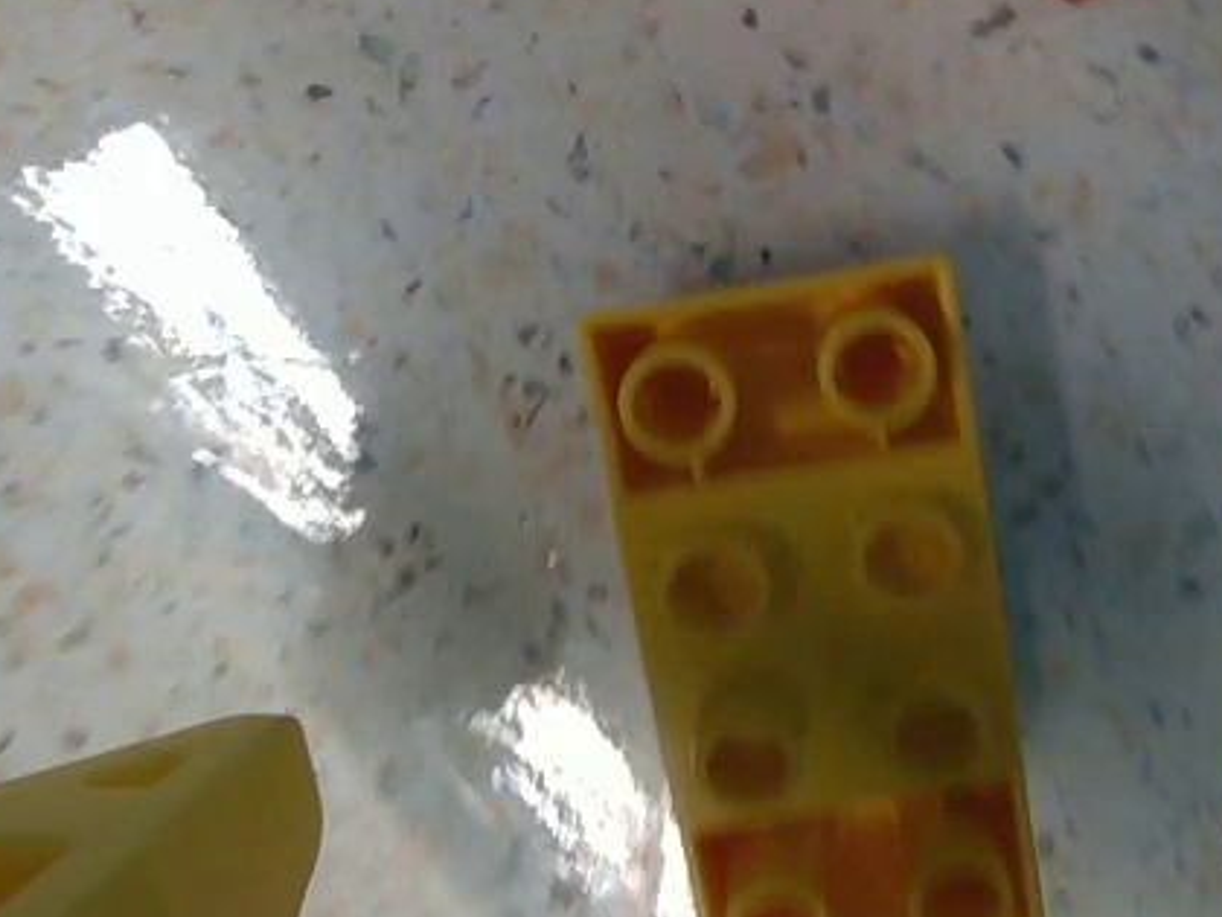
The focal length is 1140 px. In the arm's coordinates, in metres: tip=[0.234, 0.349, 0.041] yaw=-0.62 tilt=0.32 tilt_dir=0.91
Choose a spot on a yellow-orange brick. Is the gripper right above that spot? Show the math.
Yellow-orange brick: pixel (810, 612)
Spot straight below the gripper: (771, 744)
Offset right in the image ~ 0.003 m
Offset up in the image ~ 0.012 m
Image right, in the arm's axes = (cos(yaw), sin(yaw)) = (cos(-0.62), sin(-0.62)) = (0.814, -0.581)
Image up, in the arm's axes = (-sin(yaw), cos(yaw)) = (0.581, 0.814)
Move = offset right * image right + offset up * image up = 0.003 * (0.814, -0.581) + 0.012 * (0.581, 0.814) = (0.009, 0.008) m
Target = tip + move = (0.234, 0.349) + (0.009, 0.008) = (0.243, 0.357) m
Length of the move = sqrt(0.009**2 + 0.008**2) = 0.012 m
Lined up (within 0.02 m)? 0.012 < 0.02, so yes
